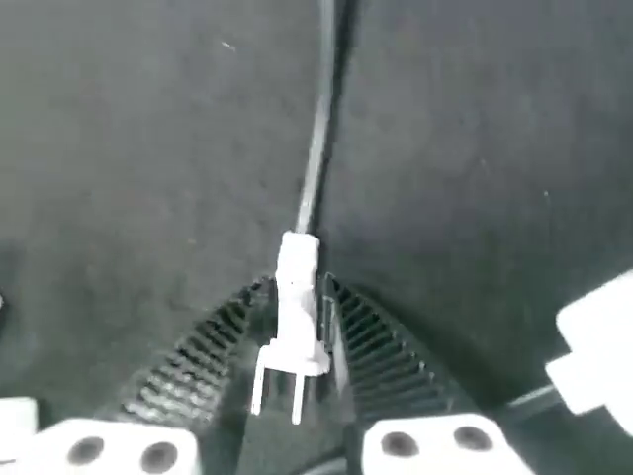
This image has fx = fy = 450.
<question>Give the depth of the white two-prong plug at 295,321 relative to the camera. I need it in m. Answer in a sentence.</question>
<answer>The estimated depth of the white two-prong plug at 295,321 from the camera is 0.125 meters.</answer>
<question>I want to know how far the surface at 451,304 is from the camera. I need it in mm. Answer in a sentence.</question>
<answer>The camera is separated from the surface at 451,304 by 120 millimeters.</answer>
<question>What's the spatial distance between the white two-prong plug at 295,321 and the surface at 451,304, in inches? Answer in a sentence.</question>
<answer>The segment joining the white two-prong plug at 295,321 and the surface at 451,304 has a length of 1.7 inches.</answer>
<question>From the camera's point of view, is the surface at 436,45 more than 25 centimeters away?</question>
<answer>No</answer>
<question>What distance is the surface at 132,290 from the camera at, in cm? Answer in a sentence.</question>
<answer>From the viewpoint of this photo, the surface at 132,290 is 15.4 centimeters away.</answer>
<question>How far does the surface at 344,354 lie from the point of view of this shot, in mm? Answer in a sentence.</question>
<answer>The surface at 344,354 lies at roughly 99 millimeters from the camera.</answer>
